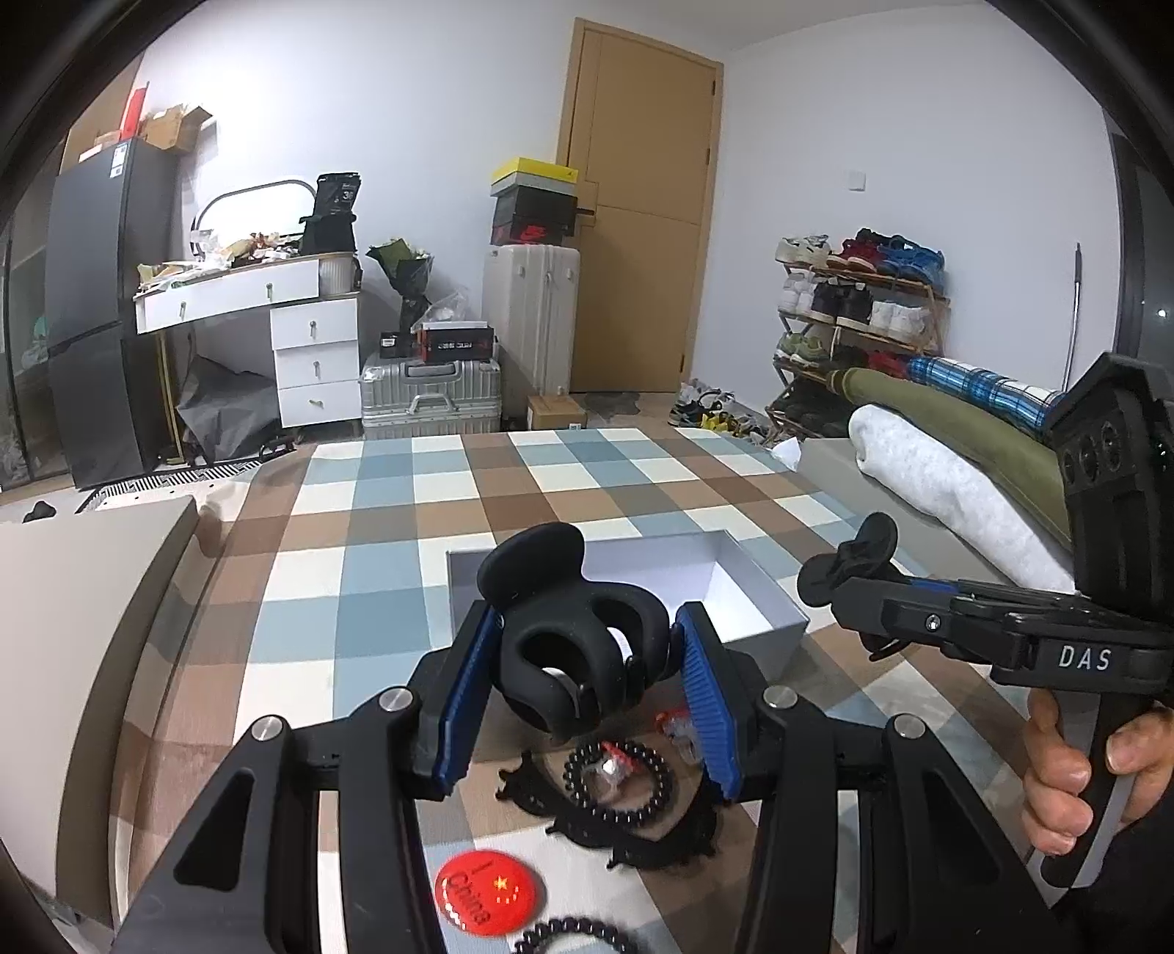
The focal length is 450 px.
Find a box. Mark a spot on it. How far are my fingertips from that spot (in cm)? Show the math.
Where the fingertips would meet: at (586, 620), depth ≈ 13.1 cm
Box: at (552, 412), depth ≈ 153.0 cm
Ahead = object depth - fingertip depth = 153.0 - 13.1 = 139.9 cm
Right of the fingertips ≈ -12.1 cm
Down from the fingertips ≈ -34.4 cm
Straight-line distance = √(ahead² + right² + down²) = √(139.9² + (-12.1)² + (-34.4)²) = 144.6 cm
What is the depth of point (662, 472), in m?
0.530
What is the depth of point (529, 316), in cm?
156.2
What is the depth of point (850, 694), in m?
0.246
